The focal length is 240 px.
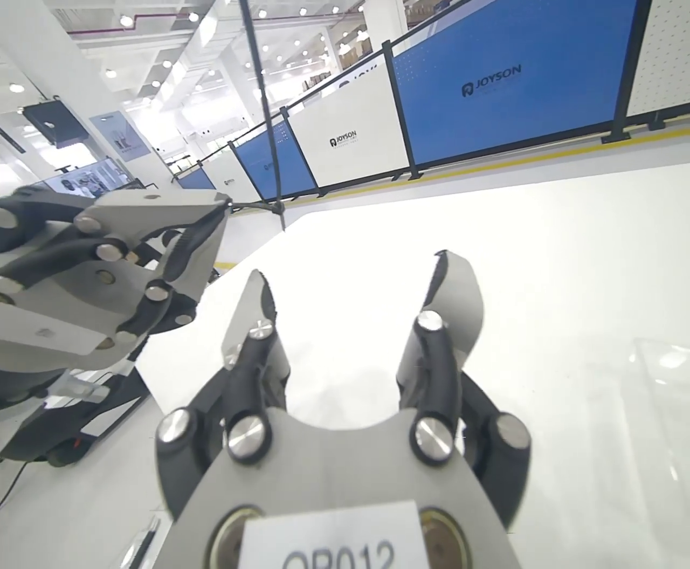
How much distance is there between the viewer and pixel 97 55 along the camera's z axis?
3.350 meters

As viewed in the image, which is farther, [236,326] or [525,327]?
[525,327]

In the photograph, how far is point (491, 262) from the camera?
1.039 feet

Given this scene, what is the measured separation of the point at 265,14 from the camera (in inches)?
165.00

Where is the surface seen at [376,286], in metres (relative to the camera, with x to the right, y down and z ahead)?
(0.021, 0.029, 0.358)

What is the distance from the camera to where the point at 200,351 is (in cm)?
38.2

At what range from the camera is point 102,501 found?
1.099 metres

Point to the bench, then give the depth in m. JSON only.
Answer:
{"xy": [485, 243], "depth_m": 0.349}

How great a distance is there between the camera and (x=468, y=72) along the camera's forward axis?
4.559 ft

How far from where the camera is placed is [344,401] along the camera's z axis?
242 millimetres

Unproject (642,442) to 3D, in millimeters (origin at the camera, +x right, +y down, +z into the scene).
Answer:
(177, 111, 150)

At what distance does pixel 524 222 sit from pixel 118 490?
194.3cm

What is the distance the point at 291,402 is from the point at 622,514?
0.845 feet

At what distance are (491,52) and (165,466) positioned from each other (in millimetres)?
1873

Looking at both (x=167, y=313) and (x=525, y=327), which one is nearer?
(x=167, y=313)

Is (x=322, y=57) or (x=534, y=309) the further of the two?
(x=322, y=57)

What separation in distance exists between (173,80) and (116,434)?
540.3 cm

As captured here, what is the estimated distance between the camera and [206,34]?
3.880 metres

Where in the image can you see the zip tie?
(264, 99)
